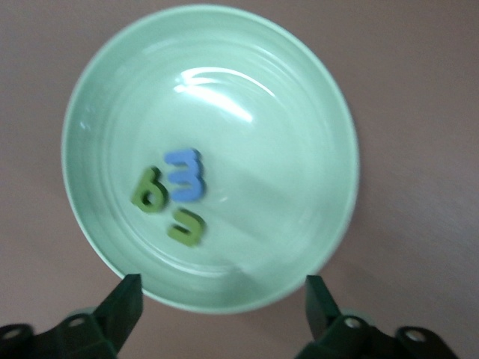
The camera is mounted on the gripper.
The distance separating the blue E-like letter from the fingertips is 0.085 m.
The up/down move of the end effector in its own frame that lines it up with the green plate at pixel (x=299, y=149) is 0.081 m up.
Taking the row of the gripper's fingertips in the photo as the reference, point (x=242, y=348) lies below it.
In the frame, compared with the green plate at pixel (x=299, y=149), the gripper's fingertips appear lower.
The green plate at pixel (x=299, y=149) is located 0.102 m from the end effector's fingertips.
